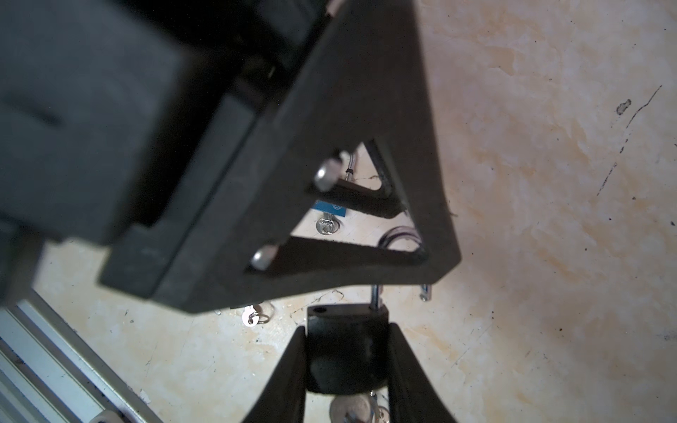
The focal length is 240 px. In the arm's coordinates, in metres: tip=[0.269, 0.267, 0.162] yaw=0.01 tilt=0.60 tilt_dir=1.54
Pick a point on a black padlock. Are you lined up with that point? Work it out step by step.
Black padlock: at (346, 351)
Spot straight below the gripper: (340, 342)
Gap right in the picture ≈ 0.001 m
Gap up in the picture ≈ 0.001 m
Picture right, in the arm's axes = (cos(yaw), sin(yaw)) = (cos(0.01), sin(0.01)) = (1.000, 0.010)
Picture up, in the arm's axes = (-sin(yaw), cos(yaw)) = (-0.010, 1.000)
Move = gap right × picture right + gap up × picture up = 0.001 × (1.000, 0.010) + 0.001 × (-0.010, 1.000) = (0.001, 0.001) m
Target = tip + move = (0.269, 0.267) + (0.001, 0.001) = (0.270, 0.268) m
Distance to move = √(0.001² + 0.001²) = 0.001 m
Lined up (within 0.02 m)? 0.001 < 0.02, so yes
